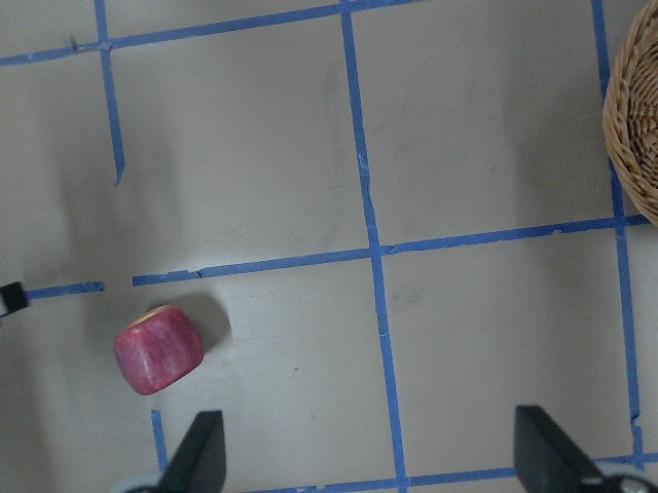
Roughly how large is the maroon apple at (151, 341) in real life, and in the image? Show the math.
Actual span ≈ 6.6 cm
Edges: (137, 319), (177, 379)
Span in pixels = √((177 − 137)² + (379 − 319)²) = 72 px
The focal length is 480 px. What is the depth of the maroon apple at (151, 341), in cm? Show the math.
Distance = focal length × actual span ÷ span in pixels = 480 × 6.6 ÷ 72 = 44.0 cm
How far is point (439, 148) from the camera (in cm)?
46.4
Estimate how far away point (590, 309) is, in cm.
46.7
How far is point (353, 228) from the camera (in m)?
0.474
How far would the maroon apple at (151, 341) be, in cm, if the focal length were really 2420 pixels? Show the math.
Distance = focal length × actual span ÷ span in pixels = 2420 × 6.6 ÷ 72 = 221.8 cm
